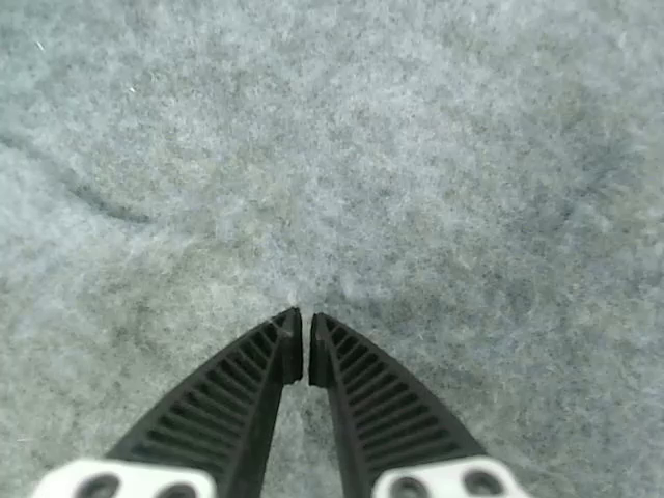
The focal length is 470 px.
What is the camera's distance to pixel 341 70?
6.10 inches

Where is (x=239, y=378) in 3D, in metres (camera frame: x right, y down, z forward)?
(-0.023, 0.028, 0.104)

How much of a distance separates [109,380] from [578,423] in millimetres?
136

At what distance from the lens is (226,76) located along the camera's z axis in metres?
0.15

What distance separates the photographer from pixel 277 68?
154 mm

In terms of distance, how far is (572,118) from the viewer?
0.16 meters

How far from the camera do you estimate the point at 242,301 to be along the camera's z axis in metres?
0.14

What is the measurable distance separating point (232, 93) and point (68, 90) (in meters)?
0.05

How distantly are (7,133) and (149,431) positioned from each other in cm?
11.5

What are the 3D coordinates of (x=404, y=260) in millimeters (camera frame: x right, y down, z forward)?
(19, 4, 147)

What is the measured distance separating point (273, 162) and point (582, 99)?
10.6 centimetres

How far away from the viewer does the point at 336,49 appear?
0.16 m

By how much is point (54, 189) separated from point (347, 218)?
90 mm

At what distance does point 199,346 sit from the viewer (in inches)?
5.45

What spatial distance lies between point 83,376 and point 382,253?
0.09m

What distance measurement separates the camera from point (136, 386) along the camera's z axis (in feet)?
0.44

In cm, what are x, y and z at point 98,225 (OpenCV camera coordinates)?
(-7.3, -0.7, 14.1)

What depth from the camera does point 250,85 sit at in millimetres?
153
